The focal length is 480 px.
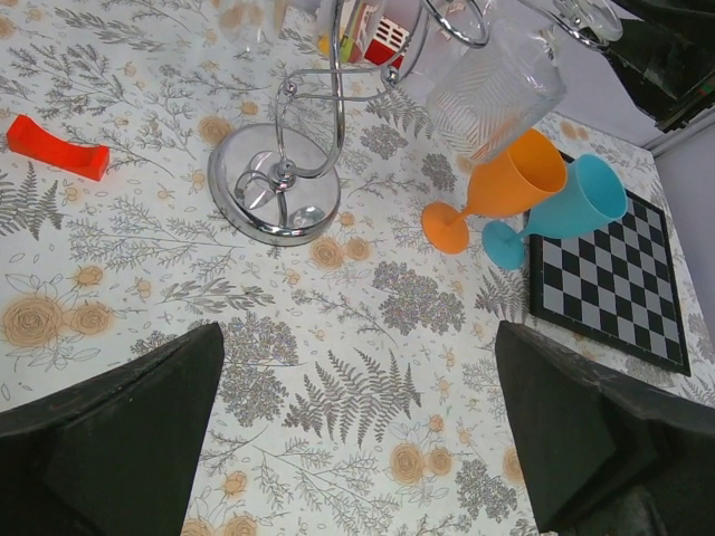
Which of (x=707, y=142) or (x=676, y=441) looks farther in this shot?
(x=707, y=142)

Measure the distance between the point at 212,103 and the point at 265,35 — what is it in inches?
5.47

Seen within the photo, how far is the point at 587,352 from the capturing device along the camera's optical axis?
0.67m

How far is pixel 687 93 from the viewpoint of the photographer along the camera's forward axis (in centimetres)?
29.5

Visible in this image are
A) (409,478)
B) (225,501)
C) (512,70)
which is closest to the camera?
(512,70)

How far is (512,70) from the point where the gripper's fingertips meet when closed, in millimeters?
214

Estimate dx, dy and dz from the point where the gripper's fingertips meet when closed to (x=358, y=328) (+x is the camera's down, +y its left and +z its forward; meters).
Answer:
(0.046, 0.000, 0.372)

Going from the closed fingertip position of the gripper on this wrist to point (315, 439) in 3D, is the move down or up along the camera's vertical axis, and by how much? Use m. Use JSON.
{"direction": "down", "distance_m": 0.143}

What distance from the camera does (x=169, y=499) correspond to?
109 mm

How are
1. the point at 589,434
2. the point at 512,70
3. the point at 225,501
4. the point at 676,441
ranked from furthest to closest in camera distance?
the point at 225,501 → the point at 512,70 → the point at 589,434 → the point at 676,441

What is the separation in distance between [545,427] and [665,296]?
2.639ft

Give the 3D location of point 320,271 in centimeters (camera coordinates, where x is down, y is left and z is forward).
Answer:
(0.4, 4.1, 52.6)

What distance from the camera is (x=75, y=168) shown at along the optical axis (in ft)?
1.46

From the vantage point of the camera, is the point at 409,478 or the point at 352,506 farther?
the point at 409,478

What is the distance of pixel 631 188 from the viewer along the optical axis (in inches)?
35.10

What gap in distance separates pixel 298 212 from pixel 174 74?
0.693ft

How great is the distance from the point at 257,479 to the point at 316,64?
1.679ft

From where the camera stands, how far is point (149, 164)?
487mm

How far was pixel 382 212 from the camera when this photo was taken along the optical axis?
1.959 ft

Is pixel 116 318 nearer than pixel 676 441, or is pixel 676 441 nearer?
pixel 676 441

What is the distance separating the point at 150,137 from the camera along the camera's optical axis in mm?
498

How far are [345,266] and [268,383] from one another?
0.16 meters

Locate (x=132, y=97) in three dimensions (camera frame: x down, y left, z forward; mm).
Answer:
(-178, 235, 506)

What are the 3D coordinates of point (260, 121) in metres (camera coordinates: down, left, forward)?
(-0.172, 0.113, 0.567)

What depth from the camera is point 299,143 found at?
557 millimetres

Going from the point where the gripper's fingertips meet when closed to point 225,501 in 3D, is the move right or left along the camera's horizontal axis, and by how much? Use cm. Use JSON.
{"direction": "left", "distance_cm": 11.3}

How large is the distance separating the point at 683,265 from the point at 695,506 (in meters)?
0.99
